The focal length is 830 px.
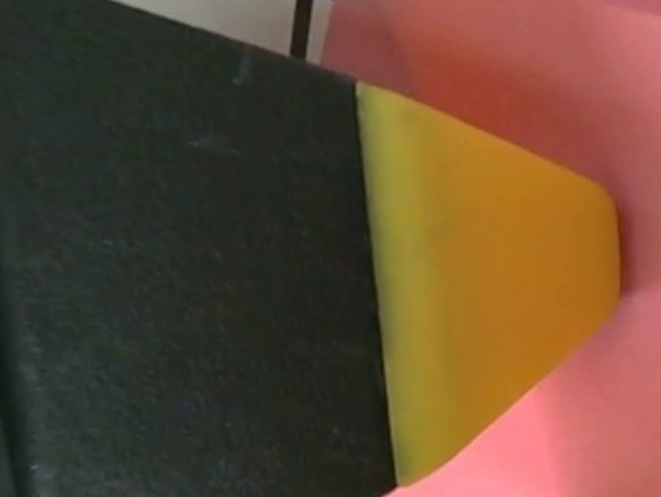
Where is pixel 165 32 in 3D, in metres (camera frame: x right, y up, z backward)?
(-0.012, 0.016, -0.068)

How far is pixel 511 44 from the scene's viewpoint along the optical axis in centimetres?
11.1

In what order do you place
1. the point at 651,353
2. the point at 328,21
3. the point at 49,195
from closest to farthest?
1. the point at 49,195
2. the point at 651,353
3. the point at 328,21

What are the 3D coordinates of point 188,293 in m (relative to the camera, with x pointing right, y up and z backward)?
(-0.011, -0.004, -0.069)

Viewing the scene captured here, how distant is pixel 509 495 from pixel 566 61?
60 millimetres

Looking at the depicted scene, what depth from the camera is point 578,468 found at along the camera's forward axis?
107 millimetres

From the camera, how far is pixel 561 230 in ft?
0.287

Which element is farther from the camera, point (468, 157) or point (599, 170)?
point (599, 170)

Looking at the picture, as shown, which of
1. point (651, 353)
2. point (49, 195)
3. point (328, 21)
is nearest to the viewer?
point (49, 195)

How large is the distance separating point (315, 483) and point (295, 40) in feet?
0.284

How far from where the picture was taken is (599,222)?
0.306 feet

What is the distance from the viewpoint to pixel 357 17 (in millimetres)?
130

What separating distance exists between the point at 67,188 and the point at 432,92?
6.6cm

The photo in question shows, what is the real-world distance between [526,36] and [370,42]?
1.07 inches

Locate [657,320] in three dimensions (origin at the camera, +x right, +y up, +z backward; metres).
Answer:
(0.041, -0.009, -0.098)

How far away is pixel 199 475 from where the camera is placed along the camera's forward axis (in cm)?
7.0

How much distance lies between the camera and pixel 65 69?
67 millimetres

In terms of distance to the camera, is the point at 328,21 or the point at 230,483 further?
the point at 328,21

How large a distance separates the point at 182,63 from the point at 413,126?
0.063 feet

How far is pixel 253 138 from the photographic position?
7.0cm

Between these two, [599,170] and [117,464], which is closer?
[117,464]

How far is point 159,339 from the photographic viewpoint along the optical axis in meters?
0.069
